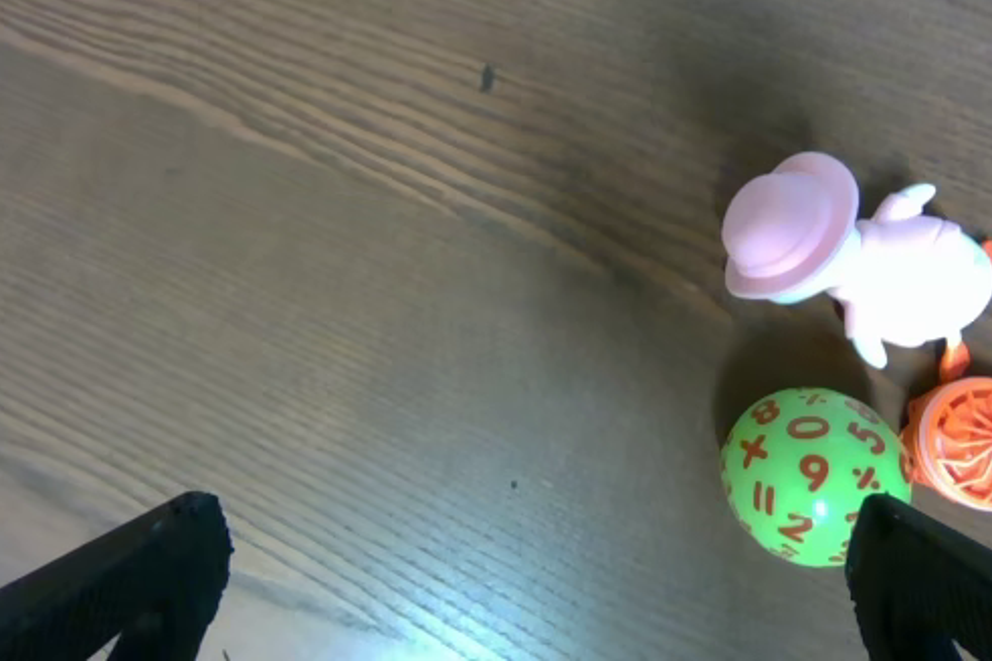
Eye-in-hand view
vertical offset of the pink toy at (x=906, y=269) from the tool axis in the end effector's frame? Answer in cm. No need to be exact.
The gripper's vertical error to the pink toy at (x=906, y=269), expressed in its own frame, is 3 centimeters down.
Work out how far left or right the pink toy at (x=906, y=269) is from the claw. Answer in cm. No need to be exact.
I'd say 15 centimeters to the right.
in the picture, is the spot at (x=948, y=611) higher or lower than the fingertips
In the picture, the spot at (x=948, y=611) appears lower than the fingertips.
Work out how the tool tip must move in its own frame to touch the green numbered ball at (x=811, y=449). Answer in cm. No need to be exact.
Go 10 centimeters to the right, 7 centimeters down and 11 centimeters forward.
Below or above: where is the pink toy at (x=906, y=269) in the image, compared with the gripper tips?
In the image, the pink toy at (x=906, y=269) is above the gripper tips.
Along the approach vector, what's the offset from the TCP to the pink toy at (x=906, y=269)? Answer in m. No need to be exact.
I'd say 0.17 meters.
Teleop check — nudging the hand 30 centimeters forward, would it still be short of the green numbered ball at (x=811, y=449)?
no
